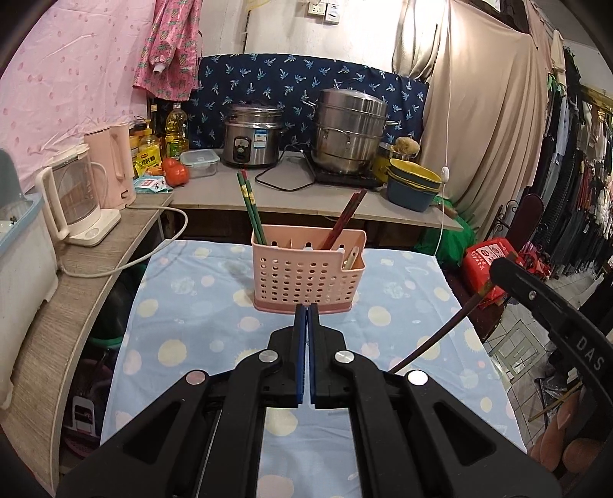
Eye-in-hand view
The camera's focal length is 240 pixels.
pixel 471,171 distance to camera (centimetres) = 105
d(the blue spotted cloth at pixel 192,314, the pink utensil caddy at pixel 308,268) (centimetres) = 23
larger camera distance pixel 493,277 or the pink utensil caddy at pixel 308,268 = pink utensil caddy at pixel 308,268
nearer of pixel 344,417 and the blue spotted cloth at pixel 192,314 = pixel 344,417
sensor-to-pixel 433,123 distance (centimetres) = 93
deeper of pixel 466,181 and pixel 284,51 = pixel 466,181
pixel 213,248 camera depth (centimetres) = 53
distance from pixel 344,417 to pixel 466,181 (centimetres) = 136
